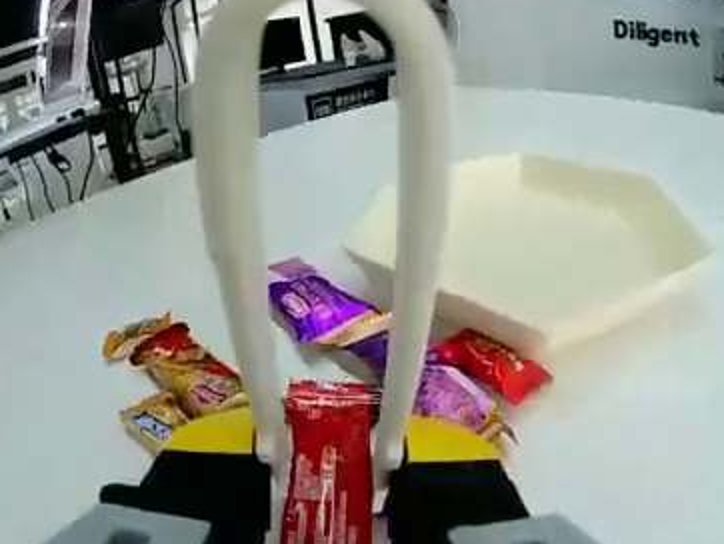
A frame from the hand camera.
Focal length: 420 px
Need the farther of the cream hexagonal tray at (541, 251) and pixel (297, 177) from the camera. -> pixel (297, 177)
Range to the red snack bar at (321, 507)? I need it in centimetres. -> roughly 10.2 cm
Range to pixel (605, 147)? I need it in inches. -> roughly 16.8 in
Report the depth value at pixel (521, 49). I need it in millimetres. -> roughly 2265 mm
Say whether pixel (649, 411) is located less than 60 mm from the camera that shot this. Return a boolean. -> false
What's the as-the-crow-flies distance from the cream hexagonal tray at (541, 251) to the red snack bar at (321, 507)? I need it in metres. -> roughly 0.199 m
